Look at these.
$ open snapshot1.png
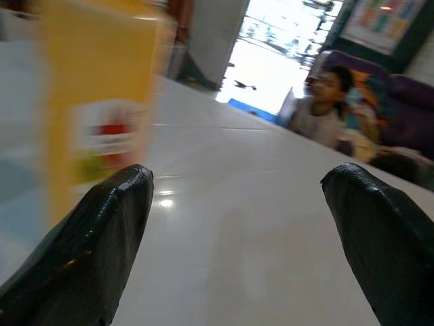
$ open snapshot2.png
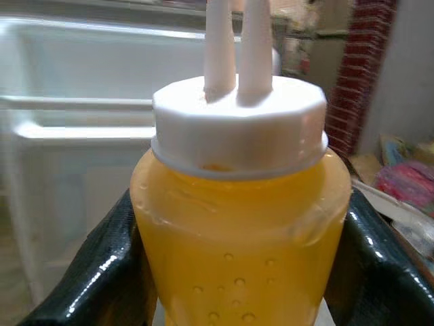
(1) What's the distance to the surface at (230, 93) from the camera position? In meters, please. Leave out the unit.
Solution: 0.06
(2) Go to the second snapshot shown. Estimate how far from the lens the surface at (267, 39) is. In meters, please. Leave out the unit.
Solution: 0.06
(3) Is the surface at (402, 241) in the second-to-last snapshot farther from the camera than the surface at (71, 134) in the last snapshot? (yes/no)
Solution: no
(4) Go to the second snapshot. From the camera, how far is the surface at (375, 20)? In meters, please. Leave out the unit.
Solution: 0.85
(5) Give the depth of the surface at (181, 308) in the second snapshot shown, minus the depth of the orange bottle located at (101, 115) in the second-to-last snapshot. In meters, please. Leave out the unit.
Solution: -0.07
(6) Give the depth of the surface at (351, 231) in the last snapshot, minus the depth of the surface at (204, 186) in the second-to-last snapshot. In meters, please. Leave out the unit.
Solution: -0.23
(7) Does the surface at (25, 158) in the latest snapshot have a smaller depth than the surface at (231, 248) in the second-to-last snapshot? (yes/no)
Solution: no
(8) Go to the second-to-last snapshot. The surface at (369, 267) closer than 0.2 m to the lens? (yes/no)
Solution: yes
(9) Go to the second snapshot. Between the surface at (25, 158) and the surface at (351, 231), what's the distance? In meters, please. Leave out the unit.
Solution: 0.41
